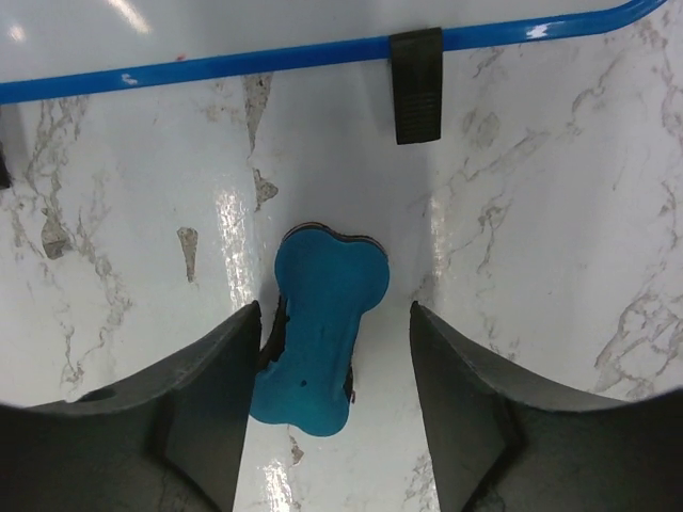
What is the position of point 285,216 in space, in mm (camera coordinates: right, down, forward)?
(-20, -15, 151)

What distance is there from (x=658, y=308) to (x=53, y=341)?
9.30 inches

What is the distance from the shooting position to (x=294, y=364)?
0.466 feet

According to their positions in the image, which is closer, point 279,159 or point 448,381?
point 448,381

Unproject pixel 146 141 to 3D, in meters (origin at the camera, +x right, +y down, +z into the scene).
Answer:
(-0.068, -0.041, 0.146)

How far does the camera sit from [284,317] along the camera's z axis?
5.58 inches

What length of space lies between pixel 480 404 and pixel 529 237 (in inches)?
3.69

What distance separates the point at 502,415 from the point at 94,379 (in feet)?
0.542

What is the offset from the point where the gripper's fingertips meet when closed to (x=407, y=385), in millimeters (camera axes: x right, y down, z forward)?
(29, 31, 17)

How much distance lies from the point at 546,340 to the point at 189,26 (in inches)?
6.74

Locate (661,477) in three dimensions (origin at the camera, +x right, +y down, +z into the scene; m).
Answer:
(0.030, 0.021, 0.039)

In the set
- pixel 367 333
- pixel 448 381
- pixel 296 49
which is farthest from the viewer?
pixel 367 333

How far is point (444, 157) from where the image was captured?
5.71 inches

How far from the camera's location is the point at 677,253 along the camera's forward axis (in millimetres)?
151

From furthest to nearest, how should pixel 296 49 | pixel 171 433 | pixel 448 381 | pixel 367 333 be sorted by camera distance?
pixel 367 333 → pixel 296 49 → pixel 448 381 → pixel 171 433

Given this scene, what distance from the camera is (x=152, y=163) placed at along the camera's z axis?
14.8cm

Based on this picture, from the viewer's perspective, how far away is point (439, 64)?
4.12 inches

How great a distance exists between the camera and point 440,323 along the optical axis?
0.133 m

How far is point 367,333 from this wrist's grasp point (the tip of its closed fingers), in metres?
0.020

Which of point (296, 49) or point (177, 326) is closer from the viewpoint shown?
point (296, 49)

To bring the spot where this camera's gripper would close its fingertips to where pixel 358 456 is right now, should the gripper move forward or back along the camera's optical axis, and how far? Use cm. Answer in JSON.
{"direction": "forward", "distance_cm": 2.5}

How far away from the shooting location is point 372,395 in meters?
0.167

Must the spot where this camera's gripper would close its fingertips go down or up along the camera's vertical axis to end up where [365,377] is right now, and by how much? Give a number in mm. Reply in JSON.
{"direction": "down", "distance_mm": 27}

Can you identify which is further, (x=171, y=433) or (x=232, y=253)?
(x=232, y=253)

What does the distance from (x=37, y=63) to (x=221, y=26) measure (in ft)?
0.213

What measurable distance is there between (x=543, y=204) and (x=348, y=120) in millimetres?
75

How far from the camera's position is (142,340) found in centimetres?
16.5
